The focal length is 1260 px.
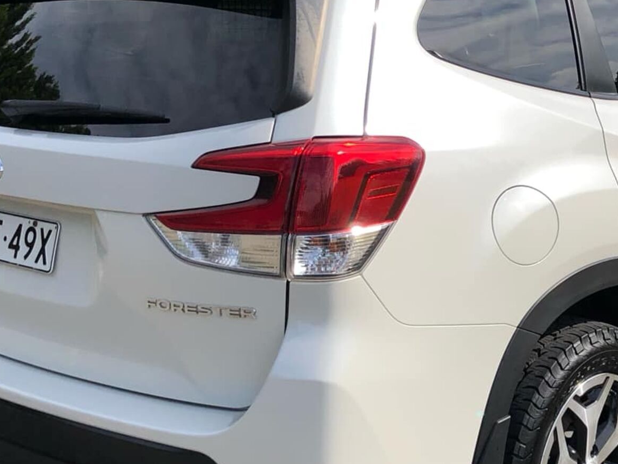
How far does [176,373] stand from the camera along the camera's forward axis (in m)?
2.71

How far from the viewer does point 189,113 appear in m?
2.71

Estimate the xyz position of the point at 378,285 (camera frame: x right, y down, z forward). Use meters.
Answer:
(0.14, 0.11, 2.56)

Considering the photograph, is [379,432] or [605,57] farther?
[605,57]

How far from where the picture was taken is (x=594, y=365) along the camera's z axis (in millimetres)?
2999

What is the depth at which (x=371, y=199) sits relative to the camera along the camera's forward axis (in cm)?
255

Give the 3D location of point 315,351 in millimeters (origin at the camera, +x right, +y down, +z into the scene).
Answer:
(15, 240, 2531)

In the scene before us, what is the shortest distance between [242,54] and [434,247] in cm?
58

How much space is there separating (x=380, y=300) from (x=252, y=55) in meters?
0.59

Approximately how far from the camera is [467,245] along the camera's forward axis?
2679 millimetres

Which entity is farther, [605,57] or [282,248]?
[605,57]

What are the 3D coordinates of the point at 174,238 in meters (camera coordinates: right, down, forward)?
(-0.27, 0.01, 2.64)

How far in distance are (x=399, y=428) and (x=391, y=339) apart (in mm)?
196

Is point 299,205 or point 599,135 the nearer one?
point 299,205

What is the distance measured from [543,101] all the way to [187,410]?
3.55 ft

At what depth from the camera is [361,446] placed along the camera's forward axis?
8.50ft

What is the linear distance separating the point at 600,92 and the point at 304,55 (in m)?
0.90

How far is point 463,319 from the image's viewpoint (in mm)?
2689

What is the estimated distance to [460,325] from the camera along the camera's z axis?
2.69 meters

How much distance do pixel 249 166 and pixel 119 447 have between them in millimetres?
682

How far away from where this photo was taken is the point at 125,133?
279 cm
